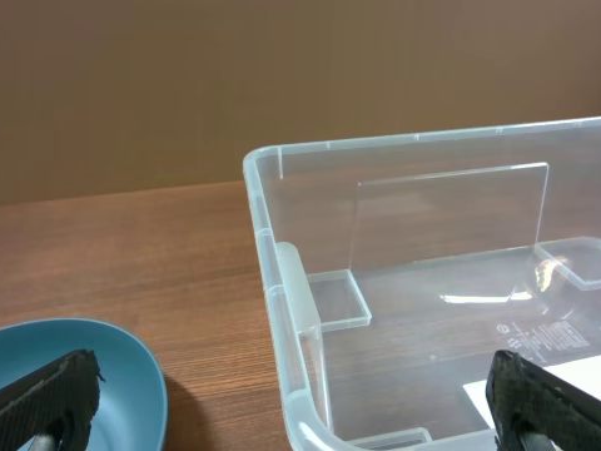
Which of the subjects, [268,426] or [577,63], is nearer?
[268,426]

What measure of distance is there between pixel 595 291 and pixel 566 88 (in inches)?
16.95

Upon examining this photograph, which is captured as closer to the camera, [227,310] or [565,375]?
[565,375]

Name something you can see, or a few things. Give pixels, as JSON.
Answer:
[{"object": "container", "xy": [283, 251]}]

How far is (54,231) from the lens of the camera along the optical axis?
0.50 meters

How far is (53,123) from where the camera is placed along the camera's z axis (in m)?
0.53

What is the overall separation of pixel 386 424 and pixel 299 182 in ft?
0.66

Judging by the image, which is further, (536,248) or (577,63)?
(577,63)

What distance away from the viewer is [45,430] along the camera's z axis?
0.08 metres

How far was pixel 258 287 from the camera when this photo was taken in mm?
391

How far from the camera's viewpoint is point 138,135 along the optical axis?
554 millimetres

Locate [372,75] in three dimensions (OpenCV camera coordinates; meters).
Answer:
(0.102, -0.212, 0.577)

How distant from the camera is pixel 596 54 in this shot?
63.3cm

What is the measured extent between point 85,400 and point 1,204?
0.61 metres

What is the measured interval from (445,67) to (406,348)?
44.6 centimetres

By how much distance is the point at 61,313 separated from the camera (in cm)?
36.7

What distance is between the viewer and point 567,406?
2.69 inches

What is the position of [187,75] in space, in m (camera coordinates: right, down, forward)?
(-0.148, -0.195, 0.527)
